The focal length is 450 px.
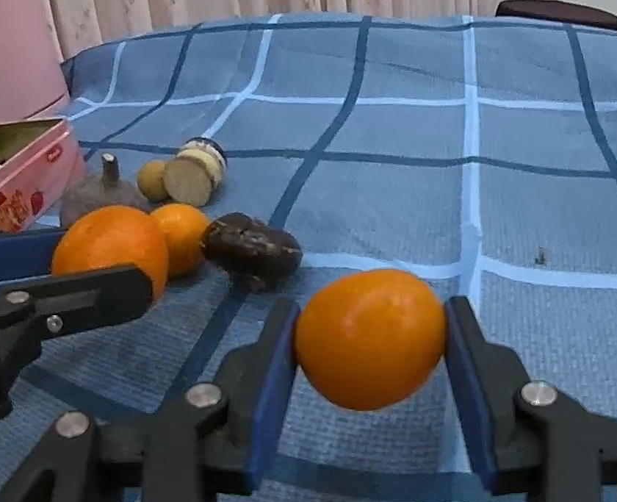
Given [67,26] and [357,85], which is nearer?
[357,85]

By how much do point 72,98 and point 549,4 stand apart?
2188 mm

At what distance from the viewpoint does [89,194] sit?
210 mm

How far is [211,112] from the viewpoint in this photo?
395 mm

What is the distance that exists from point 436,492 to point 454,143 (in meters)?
0.239

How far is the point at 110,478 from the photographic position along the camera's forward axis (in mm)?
73

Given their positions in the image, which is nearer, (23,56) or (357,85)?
(357,85)

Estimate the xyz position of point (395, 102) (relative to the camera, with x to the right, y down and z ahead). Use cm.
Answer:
(7.3, -12.6, 36.4)

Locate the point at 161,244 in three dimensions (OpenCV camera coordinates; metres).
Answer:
(-0.054, -0.001, 0.159)

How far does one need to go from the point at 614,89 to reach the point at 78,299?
41.2cm

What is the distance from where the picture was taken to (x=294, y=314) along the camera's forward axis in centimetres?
11.9

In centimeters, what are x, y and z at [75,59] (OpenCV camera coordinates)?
(-34.3, -25.7, 53.9)

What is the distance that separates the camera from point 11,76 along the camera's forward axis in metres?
0.425

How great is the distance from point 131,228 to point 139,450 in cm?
9.4

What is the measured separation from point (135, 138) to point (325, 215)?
0.221 m

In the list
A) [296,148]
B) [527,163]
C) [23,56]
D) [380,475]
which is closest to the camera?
[380,475]

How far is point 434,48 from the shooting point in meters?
0.381

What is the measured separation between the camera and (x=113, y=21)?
1.044 meters

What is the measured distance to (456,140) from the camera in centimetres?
29.9

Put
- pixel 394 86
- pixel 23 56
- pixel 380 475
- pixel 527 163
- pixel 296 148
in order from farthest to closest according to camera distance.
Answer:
pixel 23 56 → pixel 394 86 → pixel 296 148 → pixel 527 163 → pixel 380 475

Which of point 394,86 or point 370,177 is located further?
point 394,86

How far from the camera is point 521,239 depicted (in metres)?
0.209

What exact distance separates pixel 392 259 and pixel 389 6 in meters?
1.820
